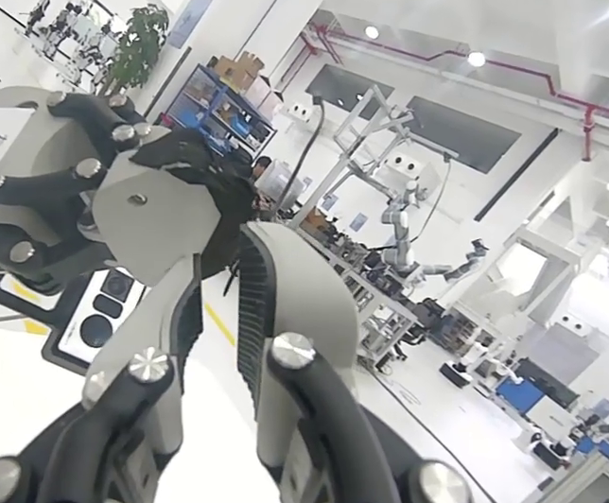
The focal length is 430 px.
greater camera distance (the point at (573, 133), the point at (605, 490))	the point at (573, 133)
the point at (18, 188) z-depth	0.12 m
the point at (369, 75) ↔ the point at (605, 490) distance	6.40 m
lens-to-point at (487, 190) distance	6.89 m
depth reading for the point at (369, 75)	7.46 m
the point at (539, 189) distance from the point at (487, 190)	0.66 m
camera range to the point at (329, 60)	7.51 m
